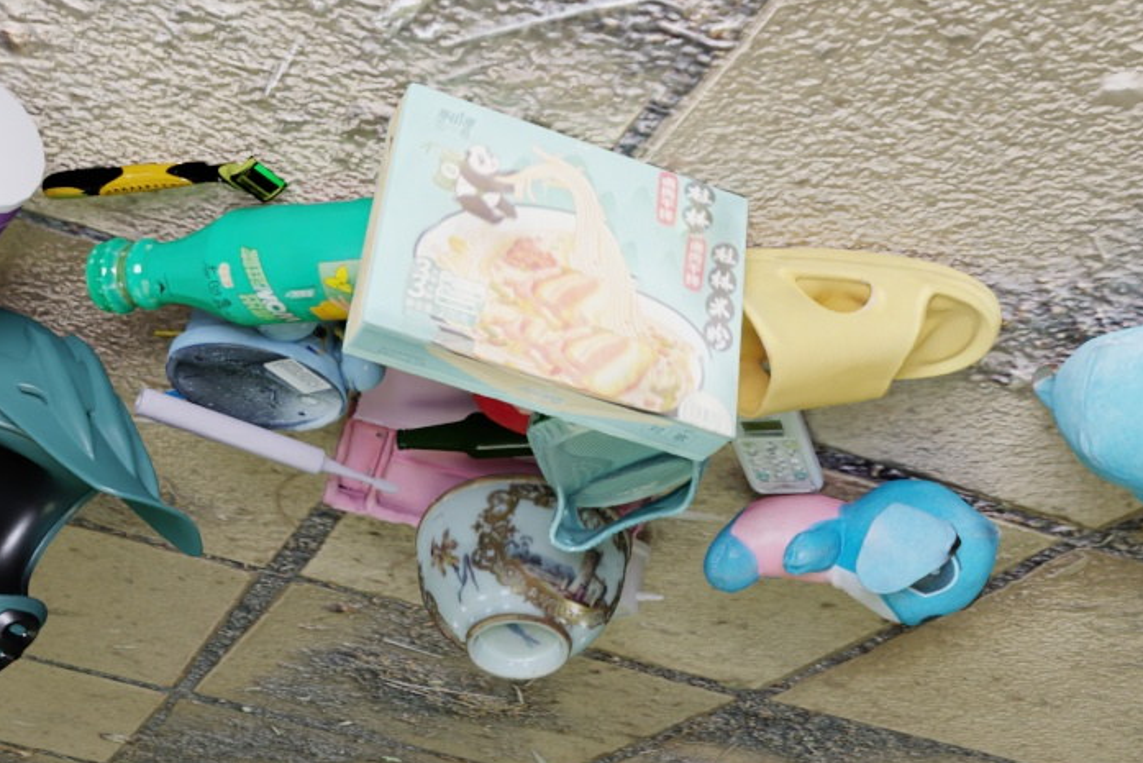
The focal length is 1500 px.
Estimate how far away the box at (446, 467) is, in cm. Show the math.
Edges: (344, 423), (541, 478)
Actual span across the line of sight ≈ 14.5 cm
Span in the image = √((541 − 344)² + (478 − 423)²) = 205 px
Depth = focal length × actual span ÷ span in the image = 1500 × 14.5 ÷ 205 = 106.1 cm
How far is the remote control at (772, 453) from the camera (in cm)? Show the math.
Edges: (735, 453), (816, 453)
Actual span across the line of sight ≈ 5.3 cm
Span in the image = 816 − 735 = 81 px
Depth = focal length × actual span ÷ span in the image = 1500 × 5.3 ÷ 81 = 98.1 cm
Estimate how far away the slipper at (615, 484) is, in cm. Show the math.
Edges: (536, 459), (705, 461)
Actual span across the line of sight ≈ 10.2 cm
Span in the image = √((705 − 536)² + (461 − 459)²) = 169 px
Depth = focal length × actual span ÷ span in the image = 1500 × 10.2 ÷ 169 = 90.5 cm
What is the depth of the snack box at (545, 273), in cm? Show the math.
Edges: (368, 217), (739, 334)
Actual span across the line of sight ≈ 19.4 cm
Span in the image = √((739 − 368)² + (334 − 217)²) = 389 px
Depth = focal length × actual span ÷ span in the image = 1500 × 19.4 ÷ 389 = 74.8 cm
